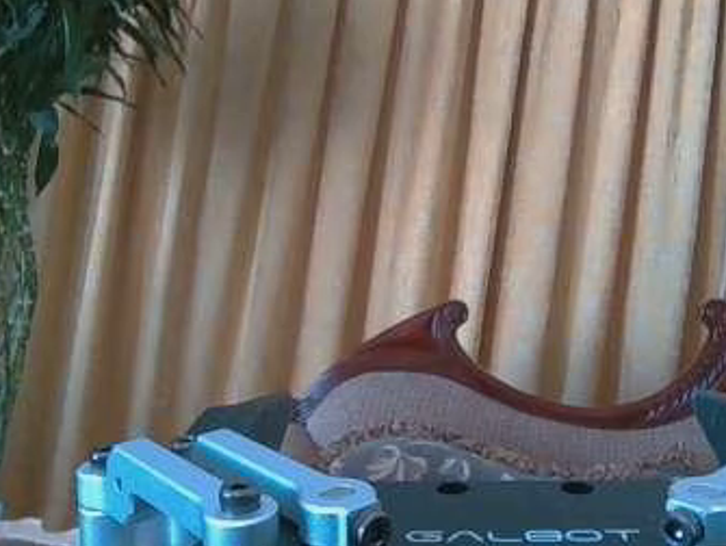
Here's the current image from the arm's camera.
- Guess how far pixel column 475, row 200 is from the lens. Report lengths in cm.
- 233.2 cm
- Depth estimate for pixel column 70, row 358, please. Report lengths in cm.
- 248.8 cm
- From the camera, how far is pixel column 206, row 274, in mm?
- 2456 mm
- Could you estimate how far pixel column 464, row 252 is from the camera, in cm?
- 234.4 cm
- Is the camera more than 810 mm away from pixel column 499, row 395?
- Yes
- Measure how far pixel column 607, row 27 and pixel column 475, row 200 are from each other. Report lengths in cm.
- 60.6 cm
